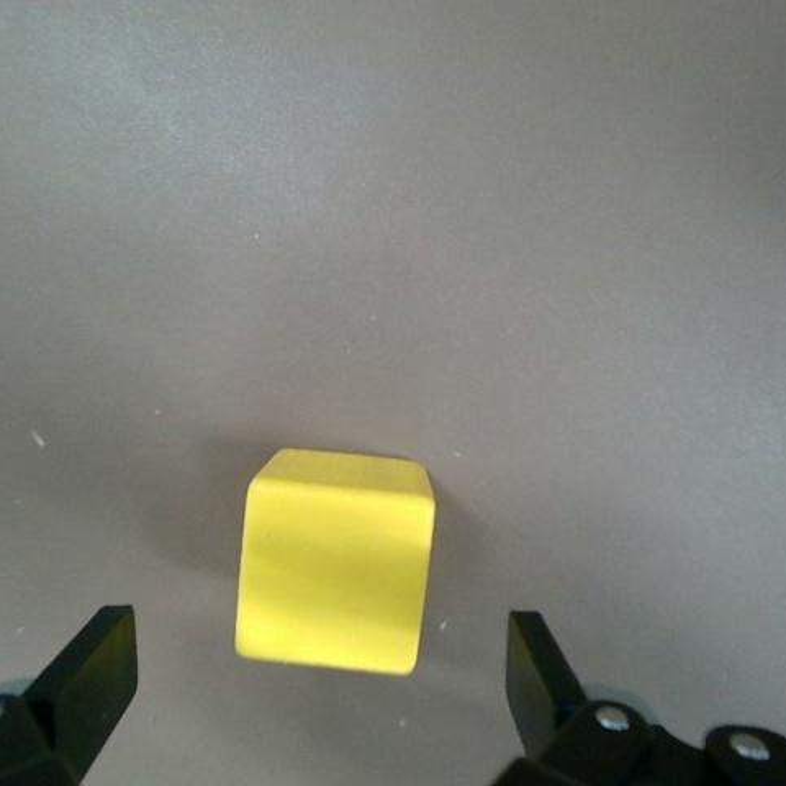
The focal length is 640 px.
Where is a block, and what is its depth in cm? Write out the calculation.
Pixel: (333, 562)
Endpoints: (241, 549), (428, 570)
Size in pixels = √((428 - 241)² + (570 - 549)²) = 188 px
True size ≈ 4.8 cm
Distance = focal length × true size / size in pixels = 640 × 4.8 / 188 = 16.3 cm
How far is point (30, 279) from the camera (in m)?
0.206
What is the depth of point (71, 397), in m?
0.210
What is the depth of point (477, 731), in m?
0.218
